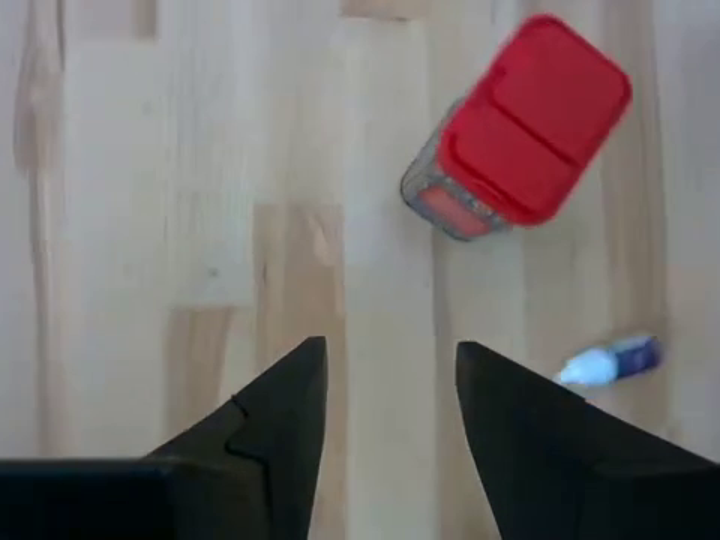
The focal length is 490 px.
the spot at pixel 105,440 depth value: 8.8 inches.
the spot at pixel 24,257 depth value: 8.7 inches.
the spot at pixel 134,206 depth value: 9.0 inches.
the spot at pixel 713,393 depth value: 10.0 inches.
